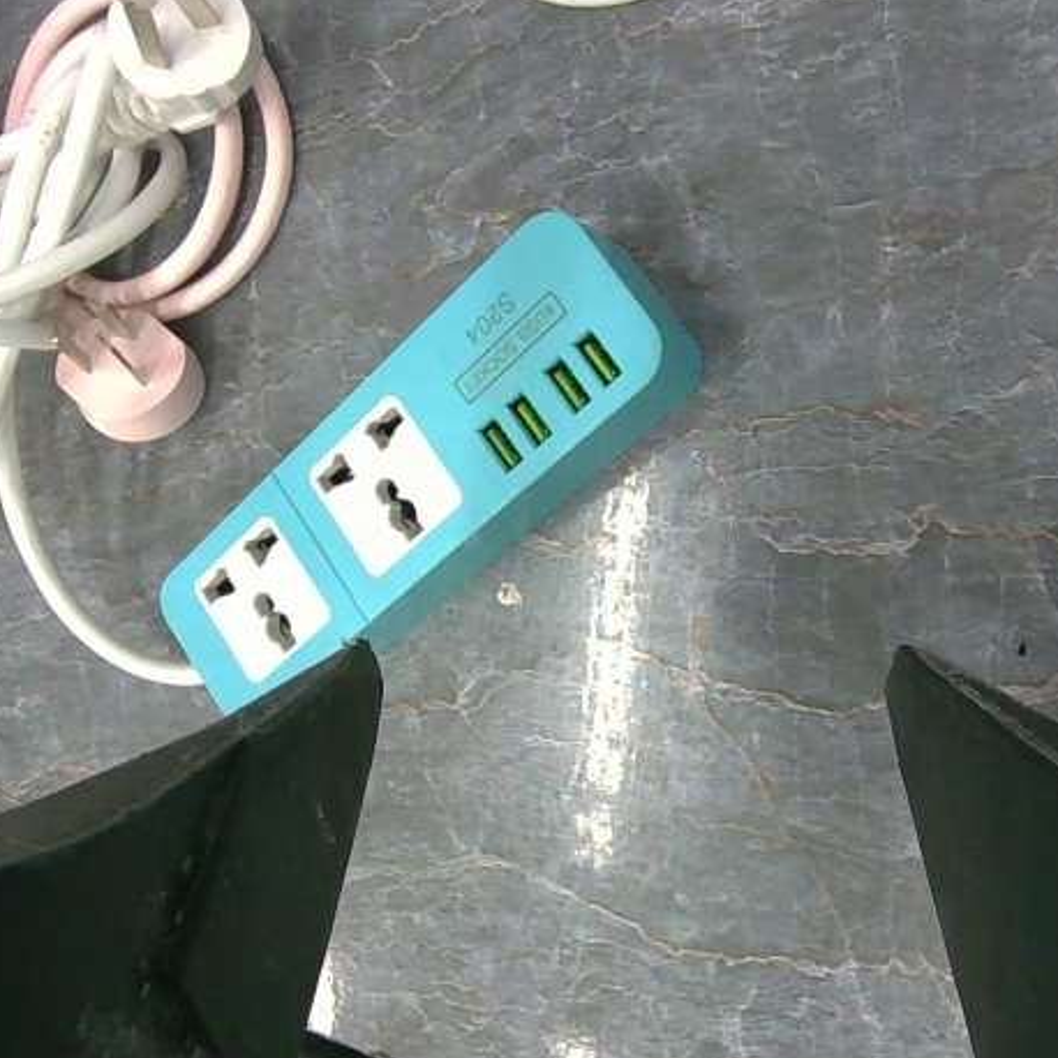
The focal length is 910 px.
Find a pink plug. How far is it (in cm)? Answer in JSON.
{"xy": [128, 373], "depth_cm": 25.9}
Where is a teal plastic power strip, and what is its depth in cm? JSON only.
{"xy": [553, 356], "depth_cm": 20.7}
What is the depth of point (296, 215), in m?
0.263
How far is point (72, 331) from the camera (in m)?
0.255
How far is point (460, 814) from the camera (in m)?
0.258
